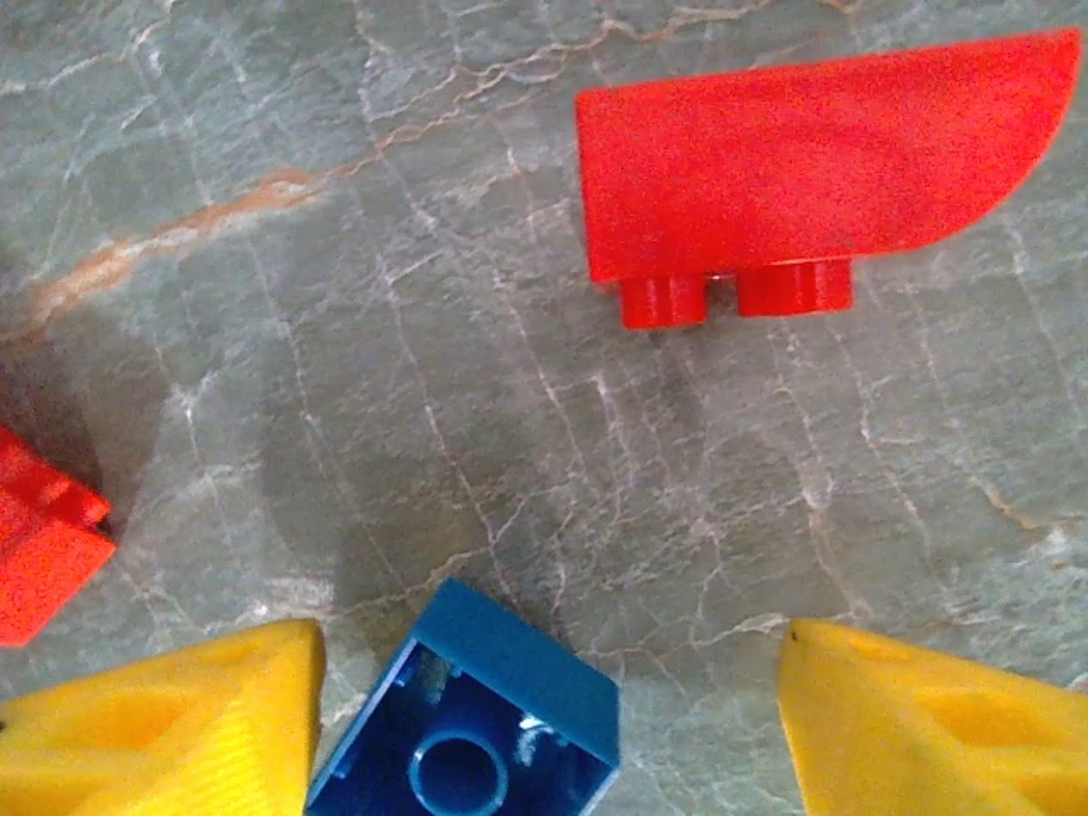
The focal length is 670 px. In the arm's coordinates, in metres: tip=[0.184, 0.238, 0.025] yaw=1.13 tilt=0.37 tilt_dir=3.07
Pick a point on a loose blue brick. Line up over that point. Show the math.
Loose blue brick: at (463, 723)
Spot straight below the gripper: (553, 652)
Offset right in the image ≈ -0.011 m
Offset up in the image ≈ -0.006 m
Image right, in the arm's axes = (cos(yaw), sin(yaw)) = (cos(1.13), sin(1.13)) = (0.427, 0.904)
Image up, in the arm's axes = (-sin(yaw), cos(yaw)) = (-0.904, 0.427)
Move = offset right * image right + offset up * image up = -0.011 * (0.427, 0.904) + (-0.006) * (-0.904, 0.427) = (0.001, -0.013) m
New position = tip + move = (0.184, 0.238) + (0.001, -0.013) = (0.185, 0.225) m
Distance to move = sqrt(0.001^2 + (-0.013)^2) = 0.013 m
Lined up to begin with (within 0.02 m)? 0.013 < 0.02, so yes
